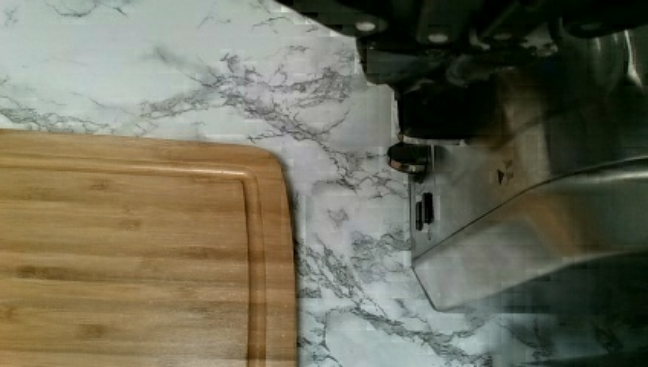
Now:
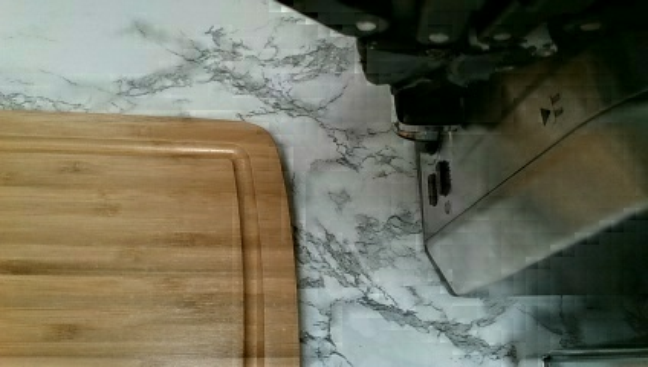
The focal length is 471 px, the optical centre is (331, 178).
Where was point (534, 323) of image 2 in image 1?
[509, 336]
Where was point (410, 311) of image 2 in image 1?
[397, 321]
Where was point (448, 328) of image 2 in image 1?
[431, 337]
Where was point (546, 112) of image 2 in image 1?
[502, 173]
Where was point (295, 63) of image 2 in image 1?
[302, 89]
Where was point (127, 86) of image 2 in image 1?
[149, 109]
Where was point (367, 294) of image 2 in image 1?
[359, 305]
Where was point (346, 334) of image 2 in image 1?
[339, 340]
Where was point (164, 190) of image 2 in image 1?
[181, 207]
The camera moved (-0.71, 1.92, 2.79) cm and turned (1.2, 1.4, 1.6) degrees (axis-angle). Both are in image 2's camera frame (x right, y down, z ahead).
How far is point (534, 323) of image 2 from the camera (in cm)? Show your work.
Match in image 1: (509, 336)
Lens distortion: small
With the camera's turn undone = (509, 336) rotated by (-1.2, -1.4, -1.6) degrees = (502, 341)
Disparity in x = 502 - 534 = -32 px
Pixels from centre = 502 - 331 = 171 px
Depth = (focal length * move right - pixels from centre * move ahead) / disparity = (471 * (-0.71) - 171 * 2.79) / (-32) = (-334.41 - 477.09) / (-32) = -811.5 / (-32) = 25.4 cm
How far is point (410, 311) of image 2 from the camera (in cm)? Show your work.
Match in image 1: (397, 321)
Lens distortion: small
With the camera's turn undone = (397, 321) rotated by (-1.2, -1.4, -1.6) degrees = (390, 330)
Disparity in x = 390 - 410 = -20 px
Pixels from centre = 390 - 331 = 59 px
Depth = (focal length * move right - pixels from centre * move ahead) / disparity = (471 * (-0.71) - 59 * 2.79) / (-20) = (-334.41 - 164.61) / (-20) = -499.02 / (-20) = 25.0 cm
